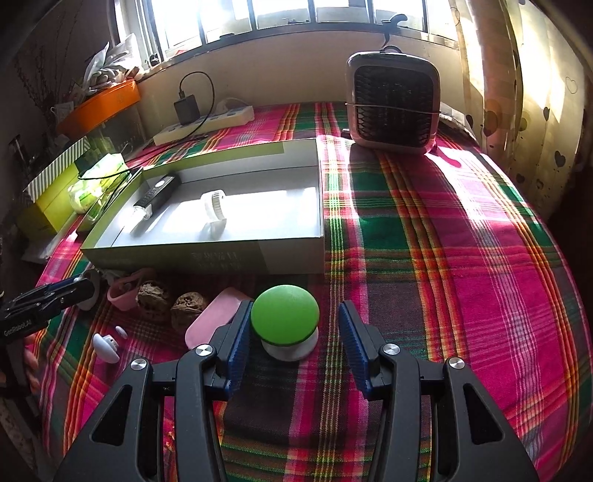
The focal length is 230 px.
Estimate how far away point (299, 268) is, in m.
0.147
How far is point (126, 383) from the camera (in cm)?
5.1
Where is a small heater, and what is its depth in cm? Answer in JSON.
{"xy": [394, 89], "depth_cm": 19.4}
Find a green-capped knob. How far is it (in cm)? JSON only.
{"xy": [285, 313], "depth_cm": 10.7}
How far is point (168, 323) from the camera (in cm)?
14.0
